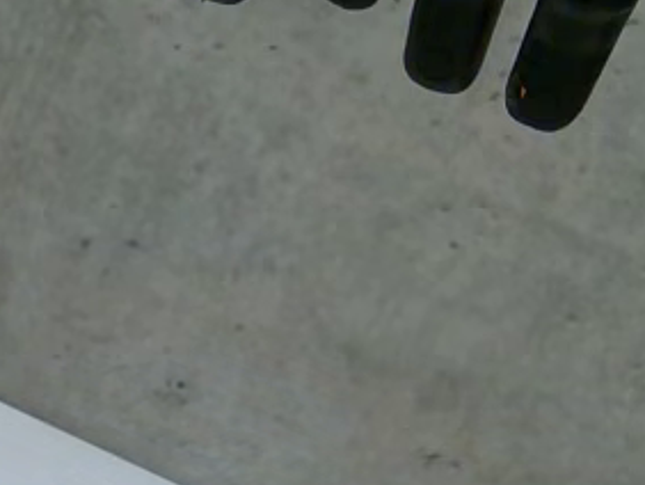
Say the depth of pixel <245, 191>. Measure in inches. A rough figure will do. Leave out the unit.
27
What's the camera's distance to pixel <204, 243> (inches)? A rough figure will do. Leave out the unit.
27
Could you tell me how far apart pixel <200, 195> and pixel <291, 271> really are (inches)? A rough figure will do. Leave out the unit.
4
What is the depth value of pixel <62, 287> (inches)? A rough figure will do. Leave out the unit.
28
